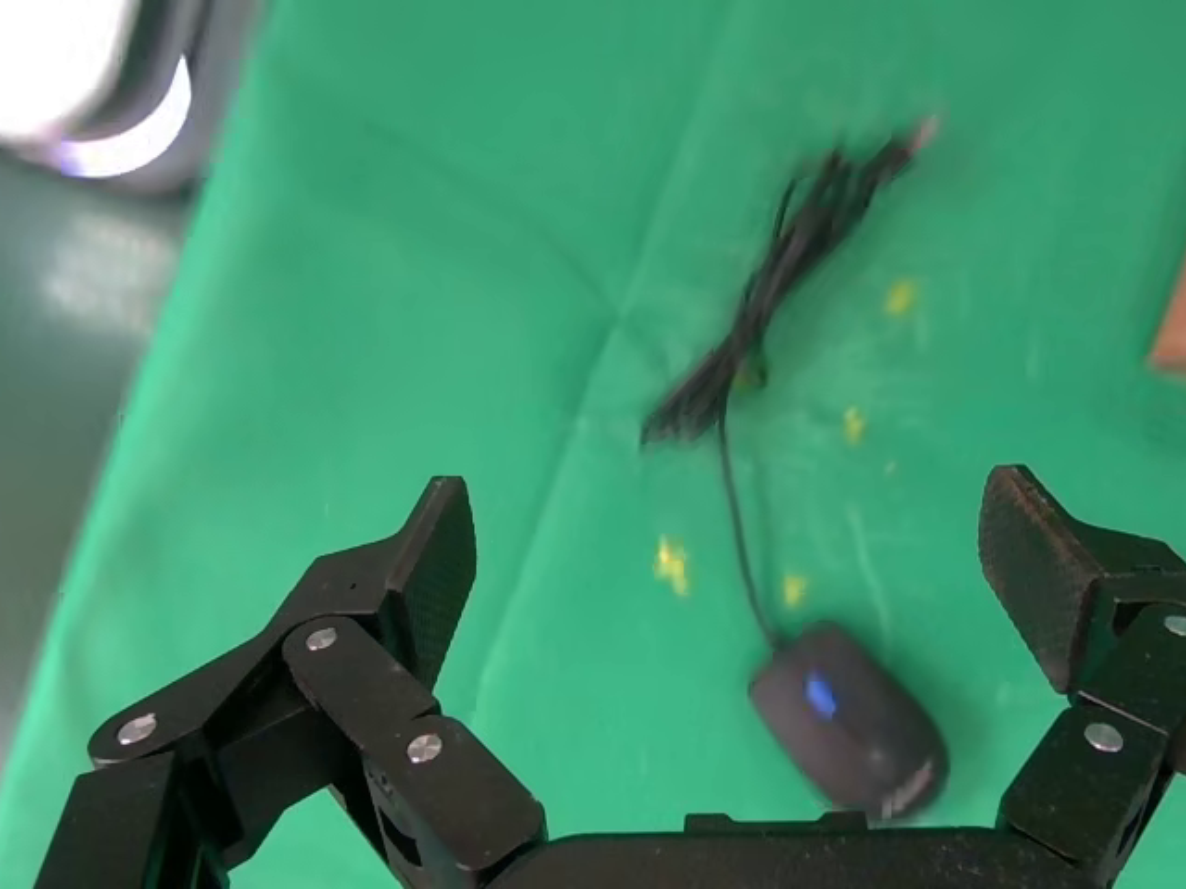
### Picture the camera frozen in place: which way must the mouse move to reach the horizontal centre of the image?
left

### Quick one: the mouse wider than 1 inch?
yes

